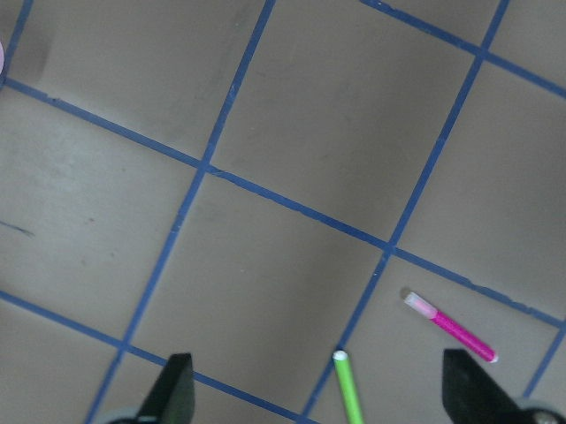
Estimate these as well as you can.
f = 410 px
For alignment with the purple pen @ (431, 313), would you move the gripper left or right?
Going by the photo, right.

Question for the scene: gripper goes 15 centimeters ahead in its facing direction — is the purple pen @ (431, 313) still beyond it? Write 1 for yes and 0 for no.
1

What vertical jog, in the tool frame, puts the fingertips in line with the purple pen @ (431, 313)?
Go 9.3 centimeters down.

